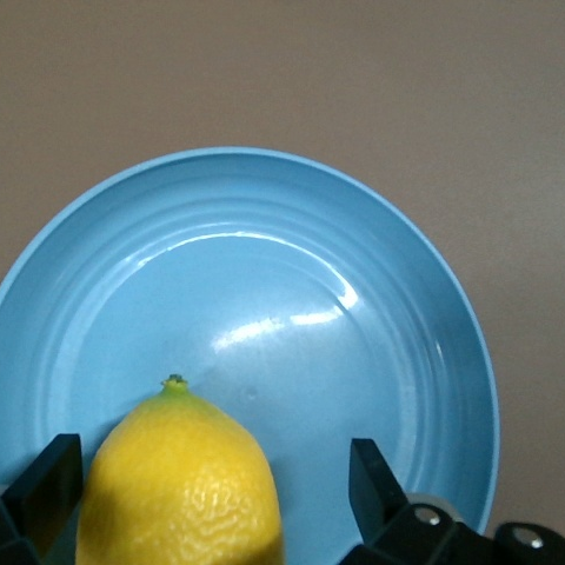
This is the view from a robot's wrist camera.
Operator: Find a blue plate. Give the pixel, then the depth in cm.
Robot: (336, 260), 20.0 centimetres
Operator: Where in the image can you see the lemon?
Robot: (181, 486)
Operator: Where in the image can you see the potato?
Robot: no potato in view
